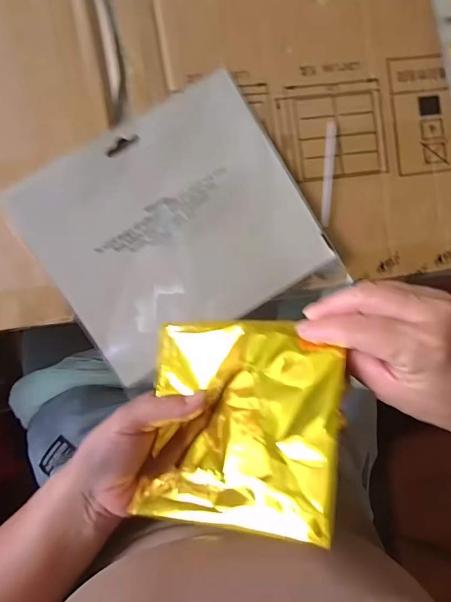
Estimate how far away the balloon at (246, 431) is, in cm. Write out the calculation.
Edges: (267, 320), (233, 529)
Real size ≈ 13.5 cm
Size in the image = √((267 − 233)² + (529 − 320)²) = 212 px
Focal length ≈ 420 px
Distance from the camera = focal length × real size / size in the image = 420 × 13.5 / 212 = 26.7 cm
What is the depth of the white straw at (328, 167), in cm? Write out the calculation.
Edges: (332, 119), (324, 228)
Real size ≈ 8.7 cm
Size in the image = √((332 − 324)² + (228 − 119)²) = 109 px
Distance from the camera = focal length × real size / size in the image = 420 × 8.7 / 109 = 33.5 cm
